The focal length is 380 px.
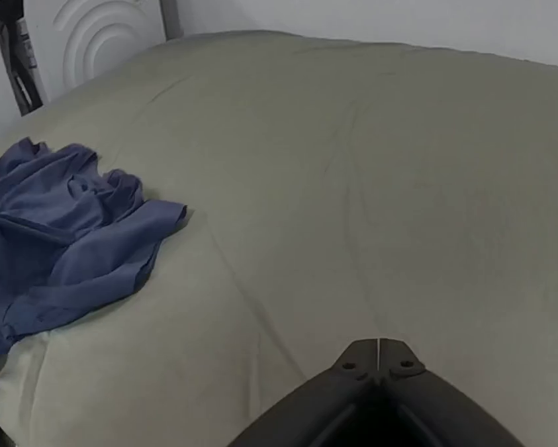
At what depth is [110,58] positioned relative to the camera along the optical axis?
45.75 inches

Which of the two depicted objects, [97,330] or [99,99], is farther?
[99,99]

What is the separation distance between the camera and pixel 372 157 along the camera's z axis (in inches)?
18.52

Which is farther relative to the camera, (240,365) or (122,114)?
(122,114)

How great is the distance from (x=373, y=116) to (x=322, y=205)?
228mm

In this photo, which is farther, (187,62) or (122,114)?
(187,62)

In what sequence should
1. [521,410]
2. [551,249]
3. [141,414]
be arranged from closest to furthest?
[521,410] → [141,414] → [551,249]

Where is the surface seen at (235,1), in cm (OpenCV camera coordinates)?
(-20.0, -79.4, 122.7)

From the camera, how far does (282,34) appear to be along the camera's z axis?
1.096 meters

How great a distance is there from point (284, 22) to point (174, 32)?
57.1 centimetres

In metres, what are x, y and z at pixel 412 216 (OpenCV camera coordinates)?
(0.139, -0.006, 0.377)

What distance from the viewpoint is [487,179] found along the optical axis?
40.2cm

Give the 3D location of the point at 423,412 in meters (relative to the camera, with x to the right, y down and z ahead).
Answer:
(0.029, 0.043, 0.072)

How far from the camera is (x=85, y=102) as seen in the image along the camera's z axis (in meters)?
0.828

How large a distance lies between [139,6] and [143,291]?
1.237 metres

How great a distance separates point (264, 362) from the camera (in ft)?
0.940

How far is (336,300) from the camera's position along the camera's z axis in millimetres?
317

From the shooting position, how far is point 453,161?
436mm

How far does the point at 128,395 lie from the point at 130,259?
0.500 ft

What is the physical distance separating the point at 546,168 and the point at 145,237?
1.637ft

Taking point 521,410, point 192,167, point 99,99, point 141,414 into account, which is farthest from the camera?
point 99,99

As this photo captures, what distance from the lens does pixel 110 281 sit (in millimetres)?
353

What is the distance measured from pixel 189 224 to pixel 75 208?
0.573ft
